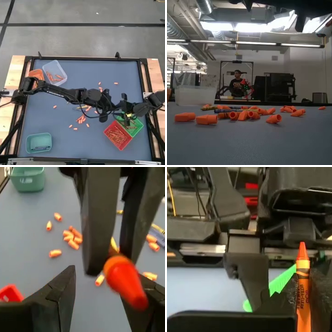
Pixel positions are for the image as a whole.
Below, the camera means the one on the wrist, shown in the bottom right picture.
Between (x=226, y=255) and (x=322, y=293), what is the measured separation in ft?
0.231

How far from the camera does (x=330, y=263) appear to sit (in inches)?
4.69

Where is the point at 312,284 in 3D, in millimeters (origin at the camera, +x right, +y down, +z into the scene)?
(31, 17, 80)

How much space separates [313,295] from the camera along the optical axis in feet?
0.249

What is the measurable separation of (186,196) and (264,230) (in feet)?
9.384

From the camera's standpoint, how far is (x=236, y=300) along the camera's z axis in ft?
1.157

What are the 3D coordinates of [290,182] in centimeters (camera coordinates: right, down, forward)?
(2.1, -3.5, 8.6)

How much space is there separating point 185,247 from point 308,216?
3.53 inches

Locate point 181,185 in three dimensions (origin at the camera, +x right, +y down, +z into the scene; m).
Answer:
(-1.045, -1.009, 2.896)

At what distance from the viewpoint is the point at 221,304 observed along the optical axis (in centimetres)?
34.6

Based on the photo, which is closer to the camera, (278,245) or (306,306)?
(306,306)

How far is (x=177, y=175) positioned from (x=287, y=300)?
10.786ft

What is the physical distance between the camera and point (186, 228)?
4.82 inches

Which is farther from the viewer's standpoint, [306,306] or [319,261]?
[319,261]

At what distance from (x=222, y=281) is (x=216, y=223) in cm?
28.1

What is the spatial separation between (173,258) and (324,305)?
427mm

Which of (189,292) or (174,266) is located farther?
(174,266)

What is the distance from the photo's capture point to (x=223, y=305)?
34.3 centimetres

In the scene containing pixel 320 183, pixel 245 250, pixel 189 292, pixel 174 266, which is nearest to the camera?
pixel 320 183

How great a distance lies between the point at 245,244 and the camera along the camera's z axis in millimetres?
129

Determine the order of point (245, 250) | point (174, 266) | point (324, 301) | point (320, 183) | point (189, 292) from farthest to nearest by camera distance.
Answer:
1. point (174, 266)
2. point (189, 292)
3. point (245, 250)
4. point (320, 183)
5. point (324, 301)

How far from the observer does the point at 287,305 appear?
60 millimetres

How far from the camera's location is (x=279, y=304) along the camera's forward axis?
0.201 ft
